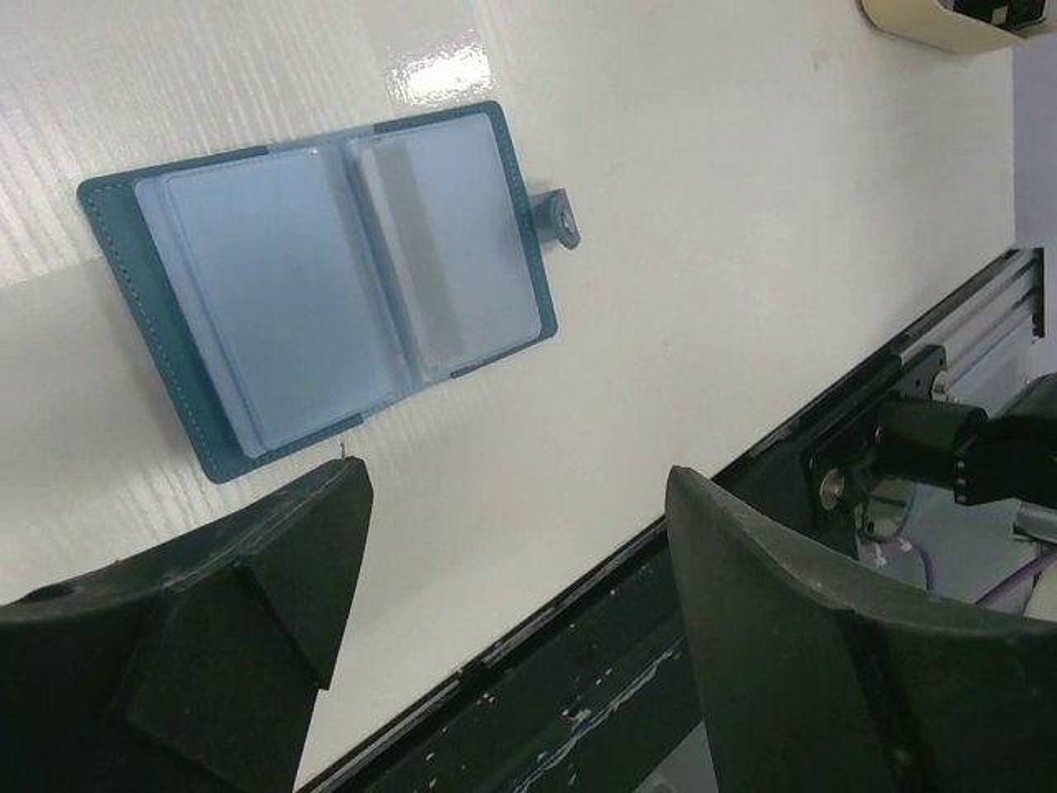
Sliding the camera sideways to get the card holder at (314, 280) out of the shot quickest, which way should it move, left or right? Format: JSON
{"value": "right"}
Relative to the beige tray at (942, 28), is steering to the left a move away from or toward it? Format: JSON
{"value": "away from"}
